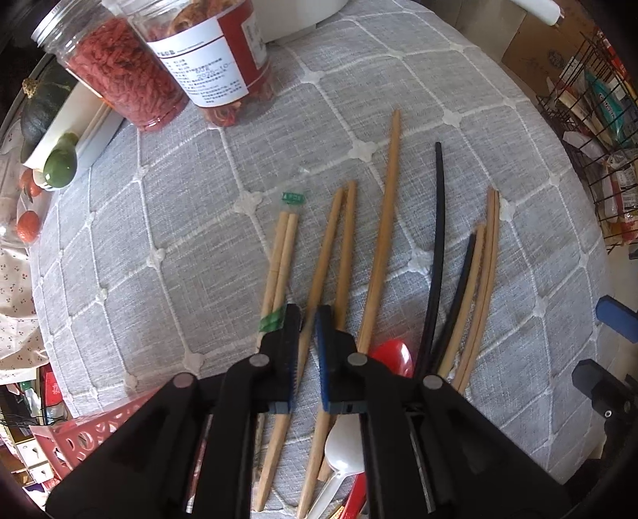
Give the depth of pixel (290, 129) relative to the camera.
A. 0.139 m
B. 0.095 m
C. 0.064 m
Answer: A. 0.139 m
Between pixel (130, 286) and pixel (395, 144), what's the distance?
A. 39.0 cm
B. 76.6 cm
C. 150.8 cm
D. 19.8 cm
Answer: D. 19.8 cm
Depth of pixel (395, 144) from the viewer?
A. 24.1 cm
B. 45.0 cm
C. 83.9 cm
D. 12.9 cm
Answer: D. 12.9 cm
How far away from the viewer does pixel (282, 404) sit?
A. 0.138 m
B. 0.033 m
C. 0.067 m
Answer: C. 0.067 m
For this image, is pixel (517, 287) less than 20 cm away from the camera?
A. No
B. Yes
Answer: B. Yes
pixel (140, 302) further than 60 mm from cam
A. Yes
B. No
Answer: A. Yes
